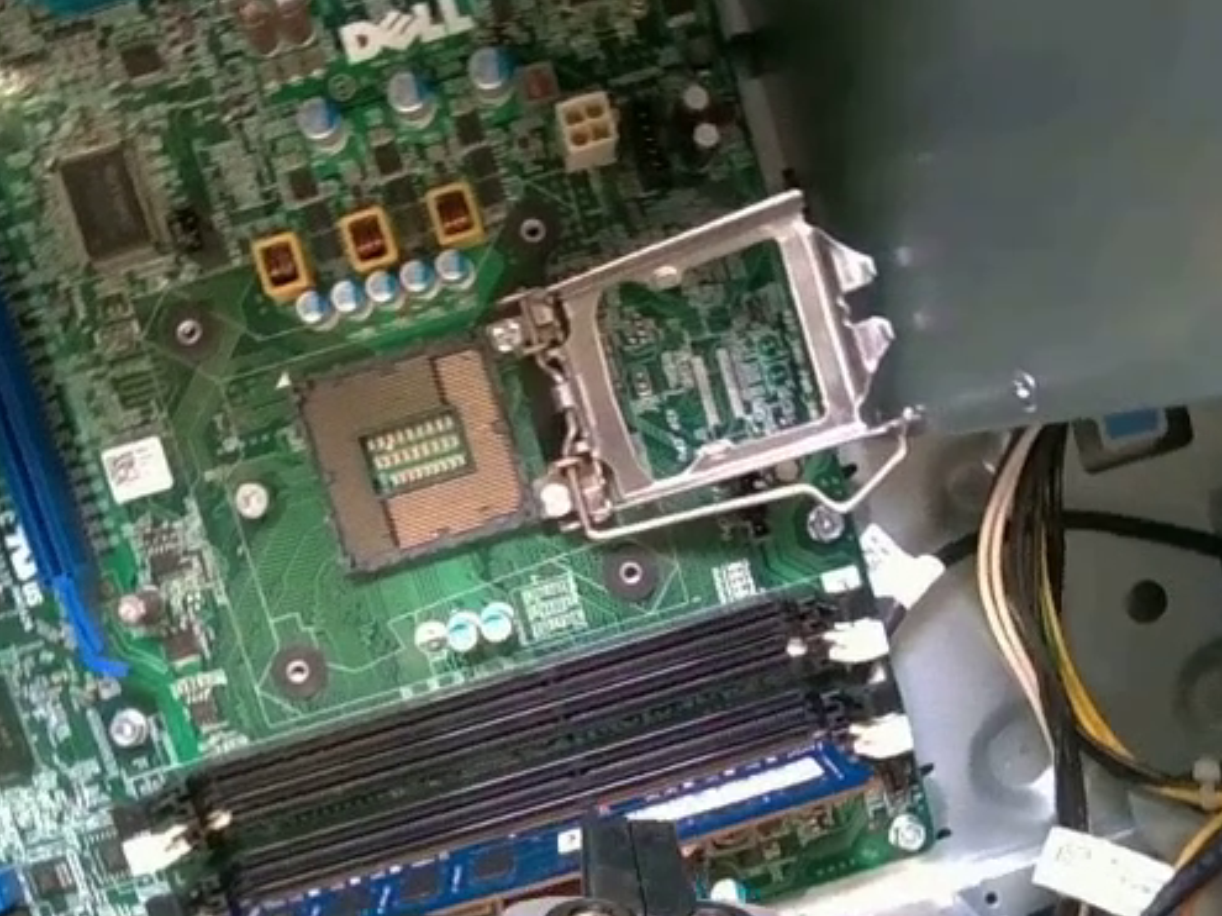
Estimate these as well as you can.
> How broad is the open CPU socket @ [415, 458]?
39 mm
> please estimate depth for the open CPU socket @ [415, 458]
207 mm
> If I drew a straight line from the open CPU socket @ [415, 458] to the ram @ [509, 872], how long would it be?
87 mm
